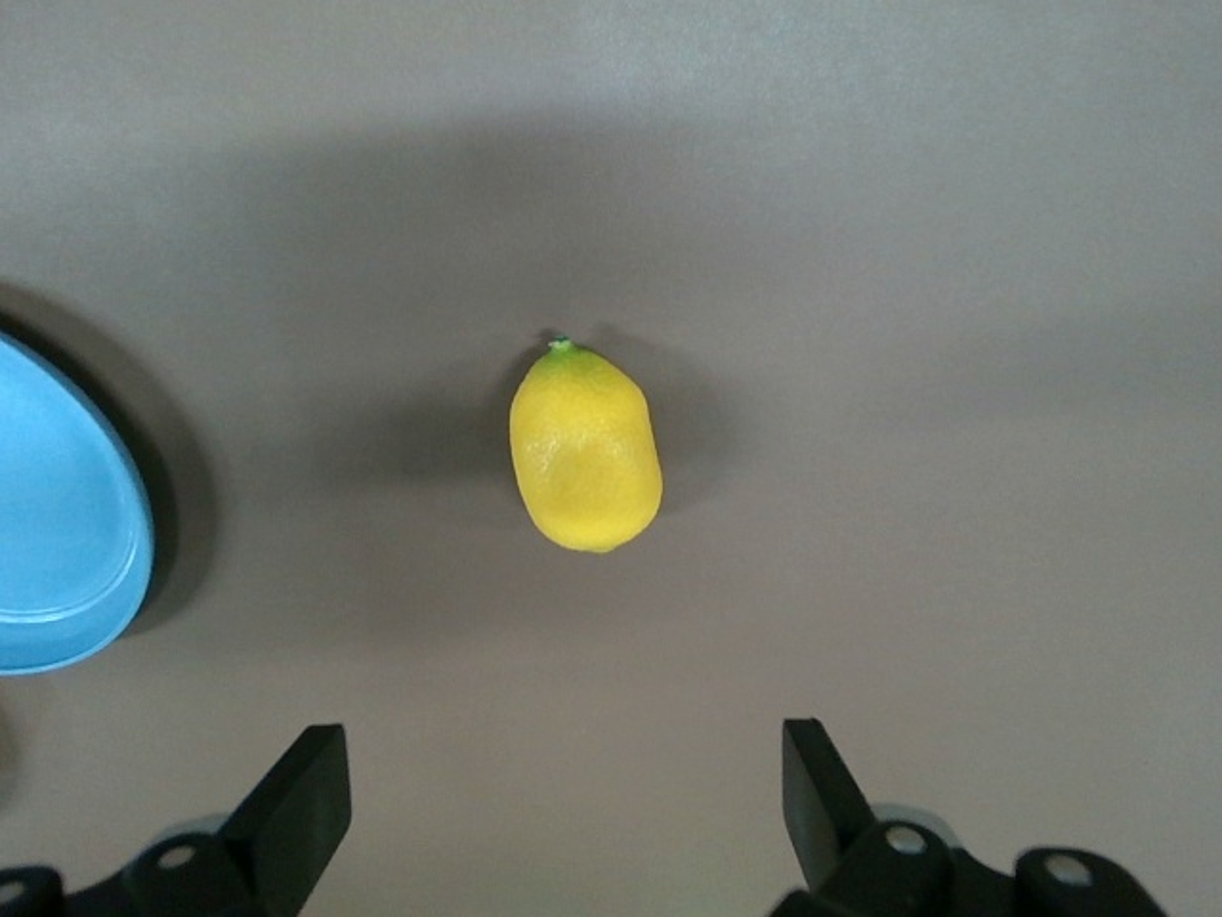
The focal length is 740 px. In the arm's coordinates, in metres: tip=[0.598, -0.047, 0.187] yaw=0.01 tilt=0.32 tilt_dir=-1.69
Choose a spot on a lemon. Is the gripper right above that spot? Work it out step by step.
Lemon: at (587, 469)
Where the gripper would land: (597, 471)
Error right in the image ≈ -0.004 m
Error up in the image ≈ 0.001 m
Image right, in the arm's axes = (cos(yaw), sin(yaw)) = (cos(0.01), sin(0.01)) = (1.000, 0.010)
Image up, in the arm's axes = (-sin(yaw), cos(yaw)) = (-0.010, 1.000)
Move = error right × image right + error up × image up = -0.004 × (1.000, 0.010) + 0.001 × (-0.010, 1.000) = (-0.004, 0.001) m
New position = tip + move = (0.598, -0.047) + (-0.004, 0.001) = (0.594, -0.046) m
Length of the move = √((-0.004)² + 0.001²) = 0.004 m
Lined up (within 0.02 m)? 0.004 < 0.02, so yes
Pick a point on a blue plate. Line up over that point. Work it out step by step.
Blue plate: at (73, 501)
Where the gripper would land: (597, 471)
Error right in the image ≈ -0.255 m
Error up in the image ≈ -0.040 m
Image right, in the arm's axes = (cos(yaw), sin(yaw)) = (cos(0.01), sin(0.01)) = (1.000, 0.010)
Image up, in the arm's axes = (-sin(yaw), cos(yaw)) = (-0.010, 1.000)
Move = error right × image right + error up × image up = -0.255 × (1.000, 0.010) + (-0.040) × (-0.010, 1.000) = (-0.255, -0.043) m
New position = tip + move = (0.598, -0.047) + (-0.255, -0.043) = (0.343, -0.090) m
Length of the move = √((-0.255)² + (-0.043)²) = 0.259 m
Lined up to begin with (within 0.02 m)? 0.259 ≥ 0.02, so no
